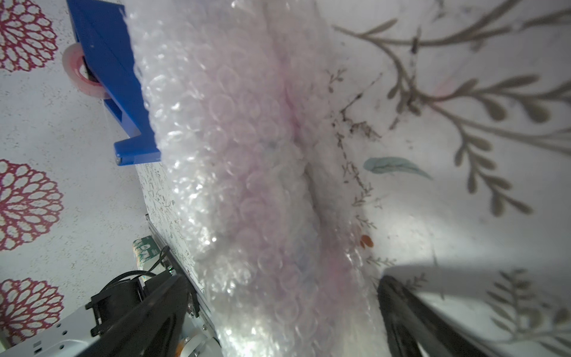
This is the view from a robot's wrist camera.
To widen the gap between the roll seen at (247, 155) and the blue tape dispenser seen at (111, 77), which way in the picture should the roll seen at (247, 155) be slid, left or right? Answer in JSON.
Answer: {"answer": "right"}
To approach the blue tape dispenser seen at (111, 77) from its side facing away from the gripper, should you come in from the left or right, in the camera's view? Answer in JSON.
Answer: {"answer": "left"}
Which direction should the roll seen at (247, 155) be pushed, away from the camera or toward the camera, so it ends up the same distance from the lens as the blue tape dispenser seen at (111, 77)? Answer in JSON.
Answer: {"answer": "away from the camera"}
